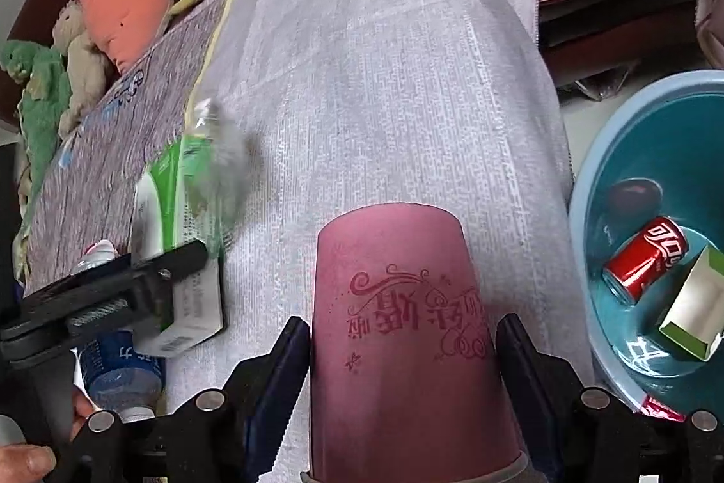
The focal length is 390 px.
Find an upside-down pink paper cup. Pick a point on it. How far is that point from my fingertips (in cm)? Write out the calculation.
Where the fingertips would meet: pixel (406, 332), depth: about 12.9 cm
Upside-down pink paper cup: pixel (403, 261), depth: about 10.6 cm
Forward = object depth - fingertip depth = 10.6 - 12.9 = -2.3 cm
Right of the fingertips: about -0.1 cm
Down from the fingertips: about -2.7 cm
Total distance = sqrt(forward^2 + right^2 + down^2) = sqrt((-2.3)^2 + (-0.1)^2 + (-2.7)^2) = 3.5 cm
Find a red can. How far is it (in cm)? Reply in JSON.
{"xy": [646, 258], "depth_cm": 34.9}
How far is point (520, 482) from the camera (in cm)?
12.6
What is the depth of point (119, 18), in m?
0.612
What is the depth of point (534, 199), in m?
0.169
